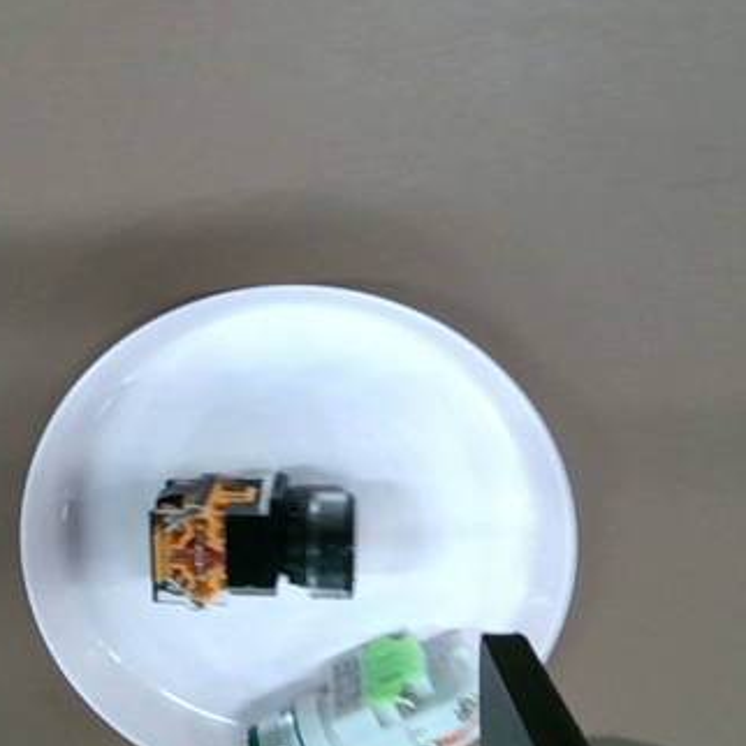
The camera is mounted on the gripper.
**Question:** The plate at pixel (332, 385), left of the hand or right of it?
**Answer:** right

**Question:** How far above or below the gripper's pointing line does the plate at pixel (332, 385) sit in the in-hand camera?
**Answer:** up: 0.023m

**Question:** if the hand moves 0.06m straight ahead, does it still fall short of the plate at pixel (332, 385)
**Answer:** yep

